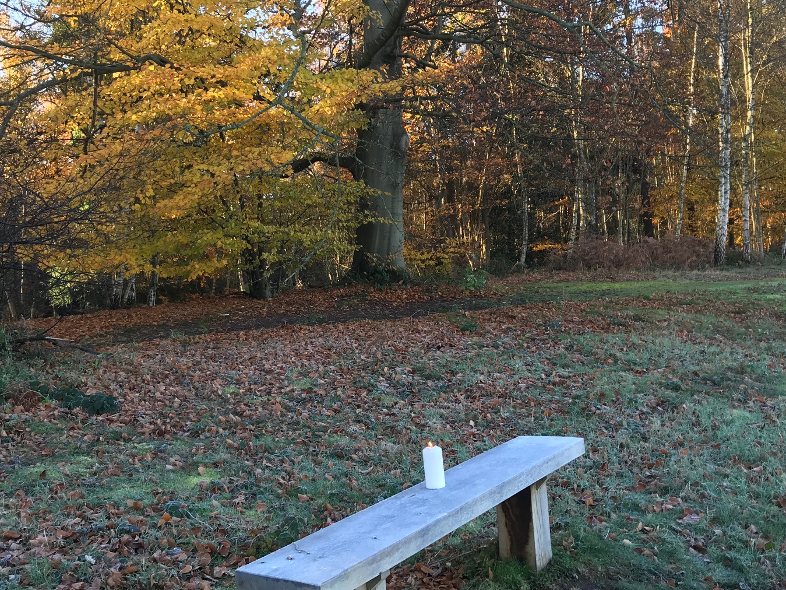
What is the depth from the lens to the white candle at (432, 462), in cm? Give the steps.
Opposite edges: (430, 441), (434, 489)
True size across the view ≈ 20.8 cm
Apparent size = √((434 - 430)² + (489 - 441)²) = 48 px
Focal length ≈ 770 px
Distance = focal length · true size / apparent size = 770 · 20.8 / 48 = 333.7 cm
